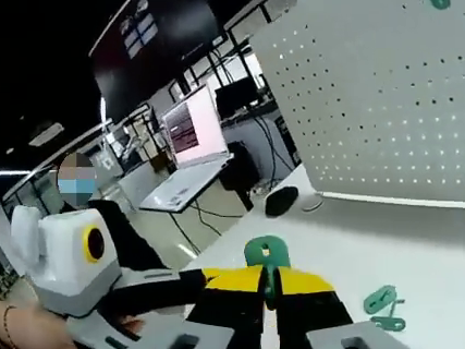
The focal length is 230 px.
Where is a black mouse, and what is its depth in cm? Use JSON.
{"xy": [279, 201], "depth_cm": 55.4}
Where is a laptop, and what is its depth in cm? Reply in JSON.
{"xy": [202, 155], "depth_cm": 78.5}
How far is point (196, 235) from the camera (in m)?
2.330
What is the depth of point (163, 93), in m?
4.715
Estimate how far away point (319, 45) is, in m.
0.324
